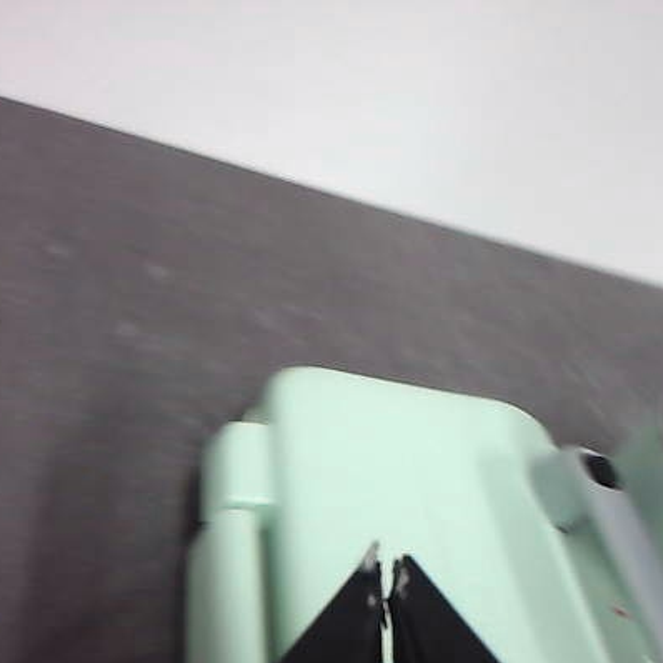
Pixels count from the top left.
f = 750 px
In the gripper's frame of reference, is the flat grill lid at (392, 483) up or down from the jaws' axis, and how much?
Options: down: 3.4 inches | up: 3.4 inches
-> down: 3.4 inches
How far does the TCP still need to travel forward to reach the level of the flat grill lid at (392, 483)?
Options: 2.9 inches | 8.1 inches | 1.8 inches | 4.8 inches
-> 8.1 inches
